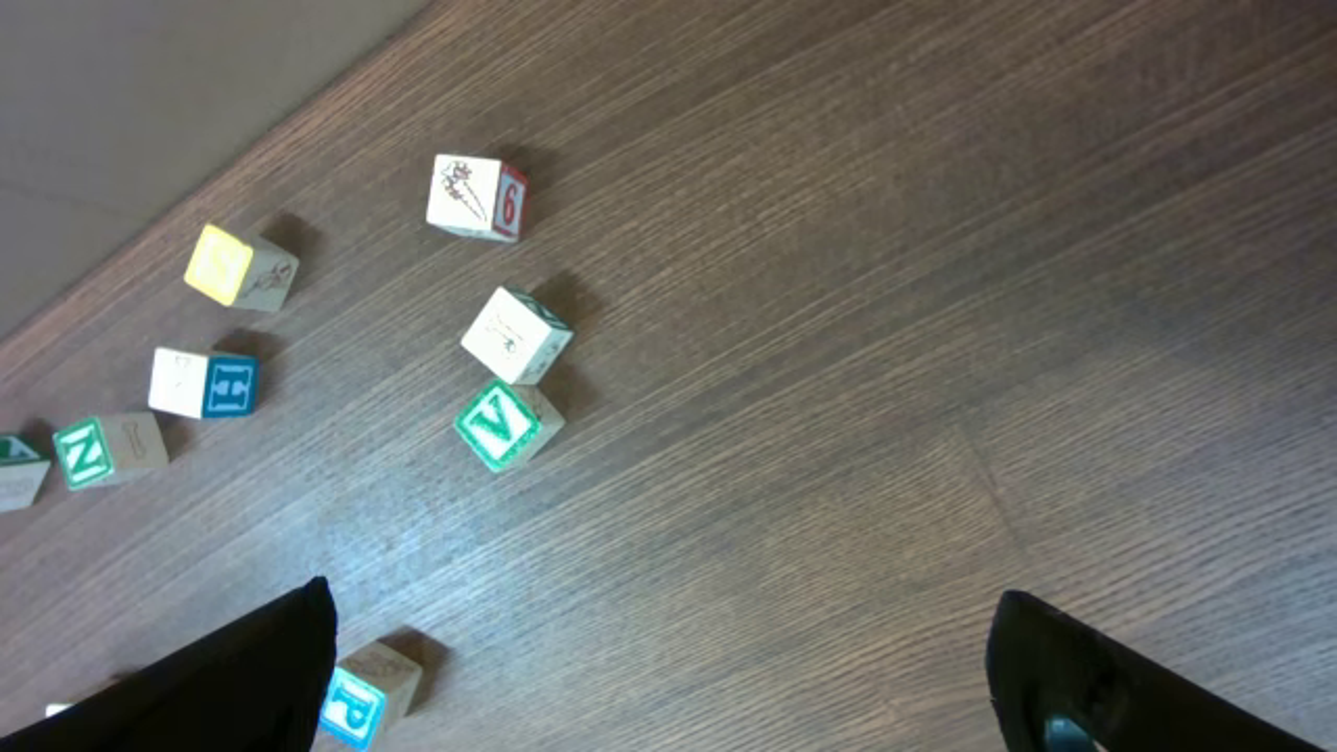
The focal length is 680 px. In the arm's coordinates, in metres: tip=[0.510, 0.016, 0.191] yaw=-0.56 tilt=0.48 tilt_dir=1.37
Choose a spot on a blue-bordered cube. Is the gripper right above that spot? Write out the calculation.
Blue-bordered cube: pixel (201, 385)
Spot straight below the gripper: (747, 466)
Gap right in the image ~ -0.248 m
Gap up in the image ~ 0.032 m
Image right, in the arm's axes = (cos(yaw), sin(yaw)) = (cos(-0.56), sin(-0.56)) = (0.847, -0.531)
Image up, in the arm's axes = (-sin(yaw), cos(yaw)) = (0.531, 0.847)
Move = gap right * image right + gap up * image up = -0.248 * (0.847, -0.531) + 0.032 * (0.531, 0.847) = (-0.193, 0.159) m
New position = tip + move = (0.510, 0.016) + (-0.193, 0.159) = (0.317, 0.175) m
Distance to move = sqrt((-0.193)**2 + 0.159**2) = 0.250 m
Lined up (within 0.02 m)? 0.250 >= 0.02, so no
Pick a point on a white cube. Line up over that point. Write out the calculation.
White cube: pixel (475, 197)
Spot straight below the gripper: (747, 466)
Gap right in the image ~ -0.111 m
Gap up in the image ~ 0.112 m
Image right, in the arm's axes = (cos(yaw), sin(yaw)) = (cos(-0.56), sin(-0.56)) = (0.847, -0.531)
Image up, in the arm's axes = (-sin(yaw), cos(yaw)) = (0.531, 0.847)
Move = gap right * image right + gap up * image up = -0.111 * (0.847, -0.531) + 0.112 * (0.531, 0.847) = (-0.035, 0.154) m
New position = tip + move = (0.510, 0.016) + (-0.035, 0.154) = (0.475, 0.170) m
Distance to move = sqrt((-0.035)**2 + 0.154**2) = 0.158 m
Lined up before the move (within 0.02 m)? 0.158 >= 0.02, so no
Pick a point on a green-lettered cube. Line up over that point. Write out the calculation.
Green-lettered cube: pixel (508, 420)
Spot straight below the gripper: (747, 466)
Gap right in the image ~ -0.097 m
Gap up in the image ~ 0.019 m
Image right, in the arm's axes = (cos(yaw), sin(yaw)) = (cos(-0.56), sin(-0.56)) = (0.847, -0.531)
Image up, in the arm's axes = (-sin(yaw), cos(yaw)) = (0.531, 0.847)
Move = gap right * image right + gap up * image up = -0.097 * (0.847, -0.531) + 0.019 * (0.531, 0.847) = (-0.072, 0.068) m
New position = tip + move = (0.510, 0.016) + (-0.072, 0.068) = (0.438, 0.084) m
Distance to move = sqrt((-0.072)**2 + 0.068**2) = 0.099 m
Lined up before the move (within 0.02 m)? 0.099 >= 0.02, so no
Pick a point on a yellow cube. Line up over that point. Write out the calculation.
Yellow cube: pixel (243, 270)
Spot straight below the gripper: (747, 466)
Gap right in the image ~ -0.225 m
Gap up in the image ~ 0.084 m
Image right, in the arm's axes = (cos(yaw), sin(yaw)) = (cos(-0.56), sin(-0.56)) = (0.847, -0.531)
Image up, in the arm's axes = (-sin(yaw), cos(yaw)) = (0.531, 0.847)
Move = gap right * image right + gap up * image up = -0.225 * (0.847, -0.531) + 0.084 * (0.531, 0.847) = (-0.146, 0.191) m
New position = tip + move = (0.510, 0.016) + (-0.146, 0.191) = (0.364, 0.207) m
Distance to move = sqrt((-0.146)**2 + 0.191**2) = 0.240 m
Lined up before the move (within 0.02 m)? 0.240 >= 0.02, so no
